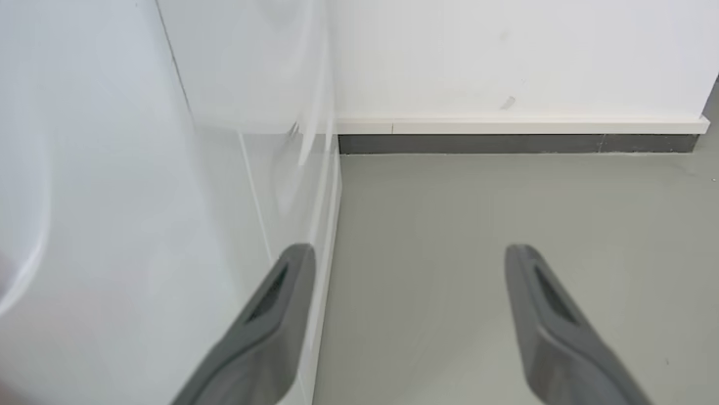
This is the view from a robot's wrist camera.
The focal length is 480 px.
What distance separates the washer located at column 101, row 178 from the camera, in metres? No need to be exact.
0.26 m

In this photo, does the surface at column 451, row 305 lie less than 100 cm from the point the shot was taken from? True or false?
True

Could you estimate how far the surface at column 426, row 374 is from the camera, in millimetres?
583 mm

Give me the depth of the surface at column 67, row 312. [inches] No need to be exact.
13 in

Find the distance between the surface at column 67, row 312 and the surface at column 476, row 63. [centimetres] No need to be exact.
71 cm

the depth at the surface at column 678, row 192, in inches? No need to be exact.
32 in

